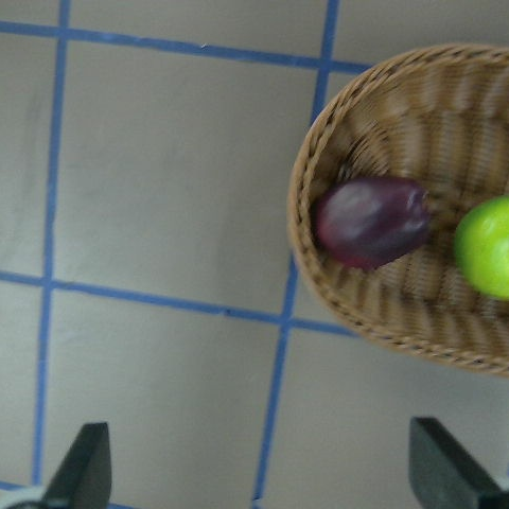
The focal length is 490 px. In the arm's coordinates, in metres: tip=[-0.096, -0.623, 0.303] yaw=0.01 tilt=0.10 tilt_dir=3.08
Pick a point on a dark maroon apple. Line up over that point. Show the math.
Dark maroon apple: pixel (370, 220)
Going straight down, the gripper lands at: (266, 281)
Error right in the image: about 0.082 m
Error up in the image: about 0.058 m
Image right, in the arm's axes = (cos(yaw), sin(yaw)) = (cos(0.01), sin(0.01)) = (1.000, 0.010)
Image up, in the arm's axes = (-sin(yaw), cos(yaw)) = (-0.010, 1.000)
Move = error right * image right + error up * image up = 0.082 * (1.000, 0.010) + 0.058 * (-0.010, 1.000) = (0.081, 0.059) m
New position = tip + move = (-0.096, -0.623) + (0.081, 0.059) = (-0.015, -0.564) m
Distance to move = sqrt(0.081^2 + 0.059^2) = 0.100 m
Lined up already (within 0.02 m)? 0.100 >= 0.02, so no
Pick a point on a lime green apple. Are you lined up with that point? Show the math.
Lime green apple: pixel (507, 238)
Going straight down, the gripper lands at: (266, 281)
Error right in the image: about 0.187 m
Error up in the image: about 0.042 m
Image right, in the arm's axes = (cos(yaw), sin(yaw)) = (cos(0.01), sin(0.01)) = (1.000, 0.010)
Image up, in the arm's axes = (-sin(yaw), cos(yaw)) = (-0.010, 1.000)
Move = error right * image right + error up * image up = 0.187 * (1.000, 0.010) + 0.042 * (-0.010, 1.000) = (0.187, 0.044) m
New position = tip + move = (-0.096, -0.623) + (0.187, 0.044) = (0.091, -0.579) m
Distance to move = sqrt(0.187^2 + 0.044^2) = 0.192 m
Lined up (within 0.02 m)? 0.192 >= 0.02, so no
